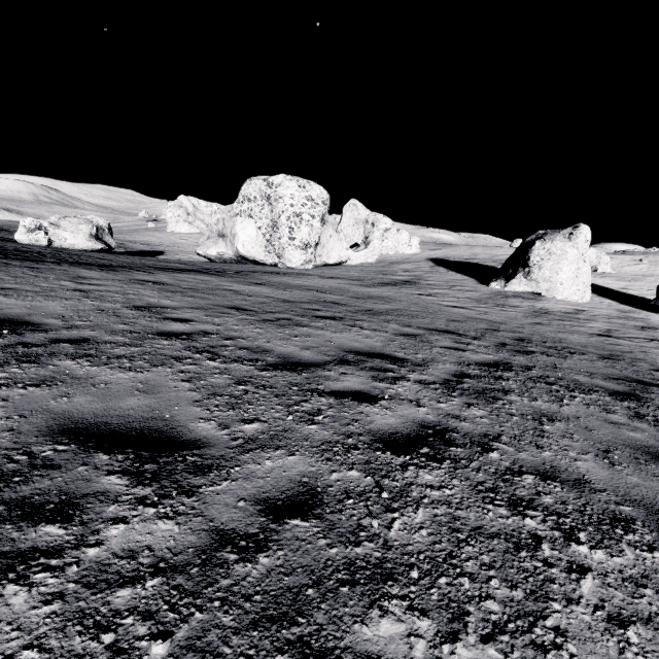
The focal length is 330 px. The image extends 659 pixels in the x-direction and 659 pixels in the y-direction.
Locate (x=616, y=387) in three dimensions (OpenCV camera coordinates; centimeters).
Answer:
(542, 110, 623)

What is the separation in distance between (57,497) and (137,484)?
0.41m

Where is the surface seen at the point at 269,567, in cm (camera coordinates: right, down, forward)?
(-31, 124, 172)

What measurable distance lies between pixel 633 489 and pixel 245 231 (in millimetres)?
27189

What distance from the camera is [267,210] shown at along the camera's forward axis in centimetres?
2645

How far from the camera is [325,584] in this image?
5.50 feet

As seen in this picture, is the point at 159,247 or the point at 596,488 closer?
the point at 596,488

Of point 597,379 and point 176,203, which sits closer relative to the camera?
point 597,379

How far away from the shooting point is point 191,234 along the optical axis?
64062 millimetres

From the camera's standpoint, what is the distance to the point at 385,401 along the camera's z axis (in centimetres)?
405

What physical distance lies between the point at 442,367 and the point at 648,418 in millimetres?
2918

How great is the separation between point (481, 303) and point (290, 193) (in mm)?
16504

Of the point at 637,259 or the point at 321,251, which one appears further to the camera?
the point at 637,259

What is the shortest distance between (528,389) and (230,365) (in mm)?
4655

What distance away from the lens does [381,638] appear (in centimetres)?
147

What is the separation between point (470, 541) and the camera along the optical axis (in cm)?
209

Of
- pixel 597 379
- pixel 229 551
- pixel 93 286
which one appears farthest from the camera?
pixel 93 286

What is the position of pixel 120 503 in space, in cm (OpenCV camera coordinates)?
(-126, 105, 199)

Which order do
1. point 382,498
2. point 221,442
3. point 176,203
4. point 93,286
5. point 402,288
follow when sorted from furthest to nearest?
point 176,203 → point 402,288 → point 93,286 → point 221,442 → point 382,498

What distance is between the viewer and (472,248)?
44.8 m

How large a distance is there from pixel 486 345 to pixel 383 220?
125 ft

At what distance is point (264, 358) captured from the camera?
16.0ft

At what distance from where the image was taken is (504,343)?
8.89 meters
